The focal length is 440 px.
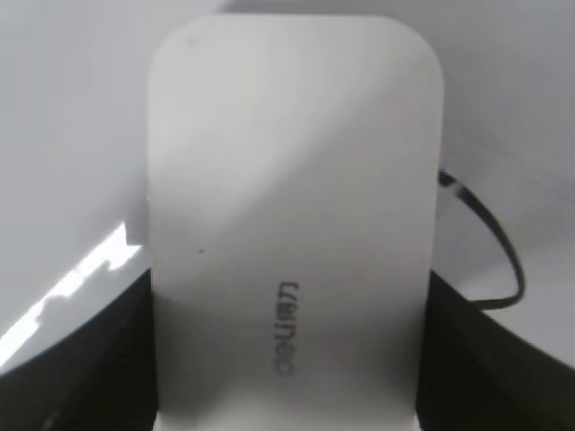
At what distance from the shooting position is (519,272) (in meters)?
0.144

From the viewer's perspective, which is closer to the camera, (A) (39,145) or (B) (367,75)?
(B) (367,75)

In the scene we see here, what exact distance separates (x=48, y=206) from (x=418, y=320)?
11.5 centimetres

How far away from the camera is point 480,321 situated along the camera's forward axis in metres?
0.088

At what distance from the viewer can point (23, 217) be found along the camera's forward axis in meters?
0.141

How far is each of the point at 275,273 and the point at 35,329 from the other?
0.105 metres

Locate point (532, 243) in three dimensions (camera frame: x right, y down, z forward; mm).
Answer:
(77, 14, 141)

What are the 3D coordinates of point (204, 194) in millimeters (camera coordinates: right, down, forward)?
(-18, -1, 91)

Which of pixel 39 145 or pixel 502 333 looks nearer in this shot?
pixel 502 333

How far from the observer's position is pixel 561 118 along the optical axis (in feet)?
0.433

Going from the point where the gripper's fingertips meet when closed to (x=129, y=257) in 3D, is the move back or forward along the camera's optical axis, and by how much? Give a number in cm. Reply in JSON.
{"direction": "forward", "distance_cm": 2.4}

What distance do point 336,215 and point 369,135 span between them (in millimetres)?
18

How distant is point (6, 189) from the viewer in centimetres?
13.9

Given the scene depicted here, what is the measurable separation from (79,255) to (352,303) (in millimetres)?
96

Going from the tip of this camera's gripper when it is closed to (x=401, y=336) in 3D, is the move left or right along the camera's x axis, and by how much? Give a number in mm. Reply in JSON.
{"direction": "right", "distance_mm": 25}

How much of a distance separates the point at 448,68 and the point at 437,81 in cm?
4.7

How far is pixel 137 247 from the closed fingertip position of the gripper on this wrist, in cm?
5.4

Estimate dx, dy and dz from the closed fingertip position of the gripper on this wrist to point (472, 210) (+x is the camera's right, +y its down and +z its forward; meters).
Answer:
(0.058, -0.022, 0.018)

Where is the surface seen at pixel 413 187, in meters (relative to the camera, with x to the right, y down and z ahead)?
(0.025, -0.002, 0.091)

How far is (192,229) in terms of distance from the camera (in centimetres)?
9.2

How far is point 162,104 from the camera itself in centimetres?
8.9

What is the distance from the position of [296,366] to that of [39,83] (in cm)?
10.9

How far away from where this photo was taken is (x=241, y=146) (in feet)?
0.293

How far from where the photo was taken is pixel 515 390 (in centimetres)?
6.5
